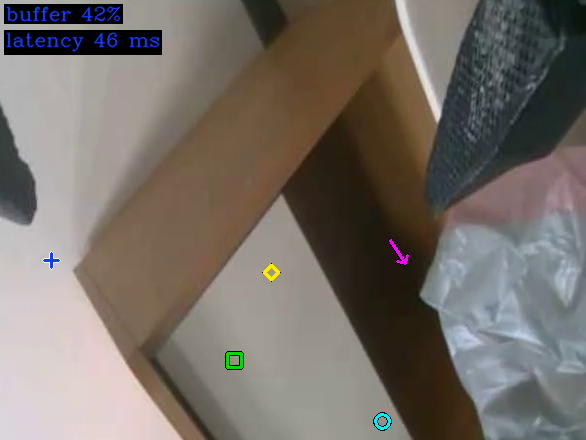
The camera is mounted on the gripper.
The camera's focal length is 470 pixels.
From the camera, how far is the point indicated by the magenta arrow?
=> 0.788 m
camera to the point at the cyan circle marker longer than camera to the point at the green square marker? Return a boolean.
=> true
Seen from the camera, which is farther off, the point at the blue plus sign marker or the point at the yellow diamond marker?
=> the point at the blue plus sign marker
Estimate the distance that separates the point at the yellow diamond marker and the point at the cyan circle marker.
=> 0.186 m
